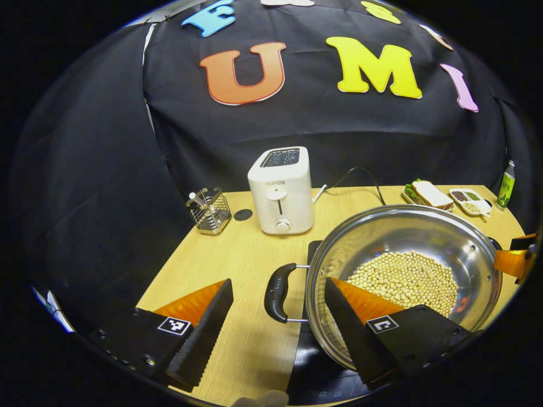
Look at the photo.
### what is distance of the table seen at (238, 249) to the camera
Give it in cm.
35.9 centimetres

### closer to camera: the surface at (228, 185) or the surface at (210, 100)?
the surface at (210, 100)

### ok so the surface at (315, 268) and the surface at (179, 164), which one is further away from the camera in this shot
the surface at (179, 164)

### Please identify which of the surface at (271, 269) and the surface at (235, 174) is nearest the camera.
the surface at (271, 269)

